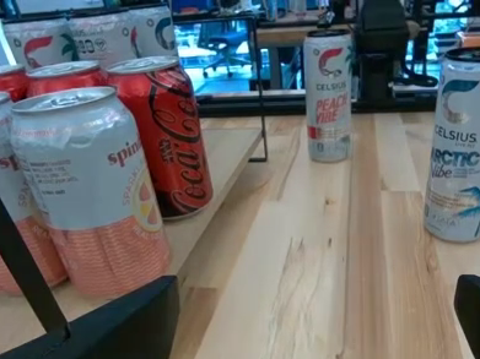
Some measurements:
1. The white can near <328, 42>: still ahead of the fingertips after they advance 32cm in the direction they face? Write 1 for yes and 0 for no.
1
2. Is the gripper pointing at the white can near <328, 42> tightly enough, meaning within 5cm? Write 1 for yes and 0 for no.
0
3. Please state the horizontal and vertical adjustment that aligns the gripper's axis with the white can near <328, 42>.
right: 2in, then up: 4in
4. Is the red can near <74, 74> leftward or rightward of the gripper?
left
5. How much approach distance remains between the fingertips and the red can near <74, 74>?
8in
